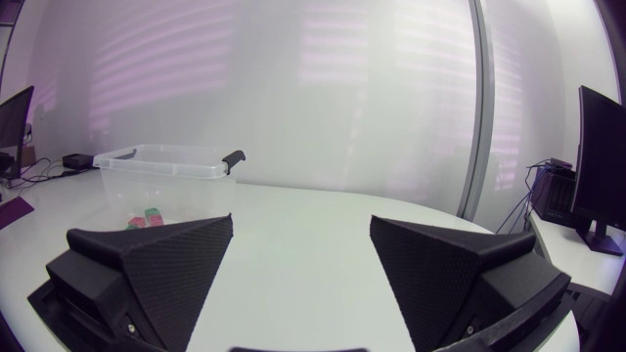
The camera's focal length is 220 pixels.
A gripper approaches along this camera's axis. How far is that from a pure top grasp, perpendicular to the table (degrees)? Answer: 75 deg
